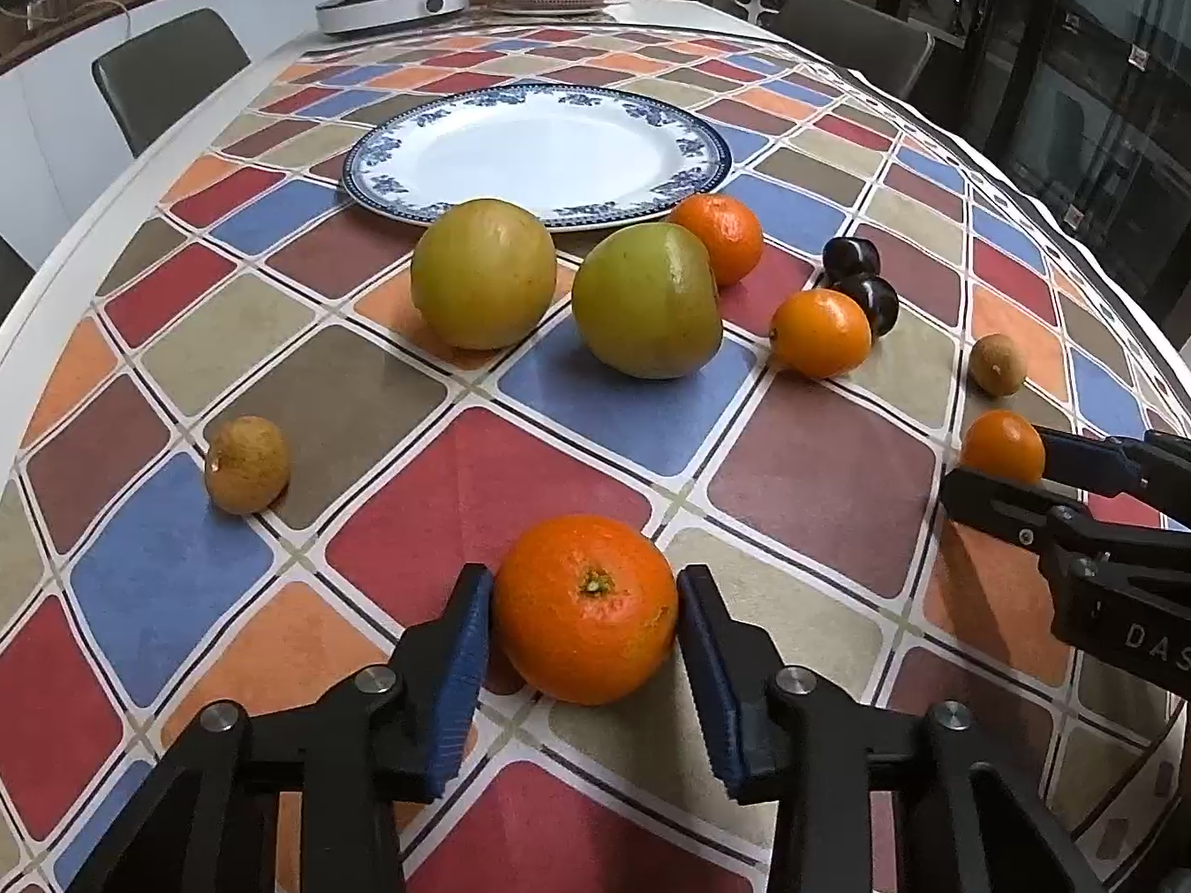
If the smaller orange at pixel [720, 222] and the large orange at pixel [583, 592] were towed in a line straight toward the camera, would the smaller orange at pixel [720, 222] be in front?
No
If depth is the z coordinate along the optical axis, pointing away from the lens, is the depth of the smaller orange at pixel [720, 222] lower than that of the large orange at pixel [583, 592]?
No
